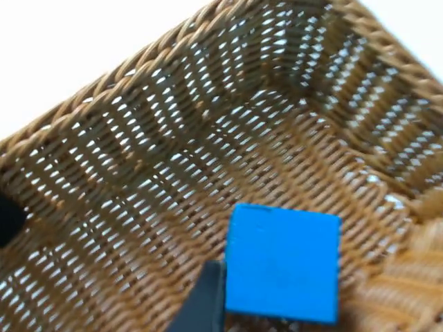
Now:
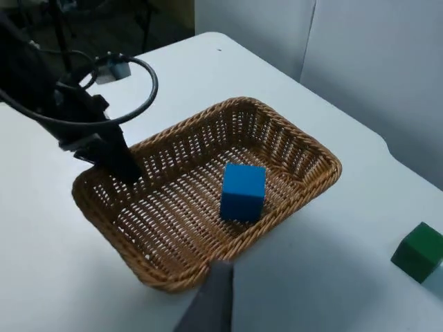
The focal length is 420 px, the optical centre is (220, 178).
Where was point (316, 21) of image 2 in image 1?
out of view
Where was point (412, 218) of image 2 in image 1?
out of view
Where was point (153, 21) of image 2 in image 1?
out of view
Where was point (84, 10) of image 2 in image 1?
out of view
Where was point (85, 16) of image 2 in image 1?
out of view
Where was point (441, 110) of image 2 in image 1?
out of view
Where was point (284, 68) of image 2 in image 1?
out of view
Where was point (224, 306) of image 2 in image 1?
on the gripper
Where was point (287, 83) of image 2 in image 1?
out of view
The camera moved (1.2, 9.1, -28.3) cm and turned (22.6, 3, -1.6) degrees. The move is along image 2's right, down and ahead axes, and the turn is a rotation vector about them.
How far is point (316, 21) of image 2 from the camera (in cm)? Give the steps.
Same point in image 1: out of view, so can't triangulate
Estimated depth ≈ 84.9 cm
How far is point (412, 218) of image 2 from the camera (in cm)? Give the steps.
Same point in image 1: out of view, so can't triangulate
Estimated depth ≈ 65.5 cm
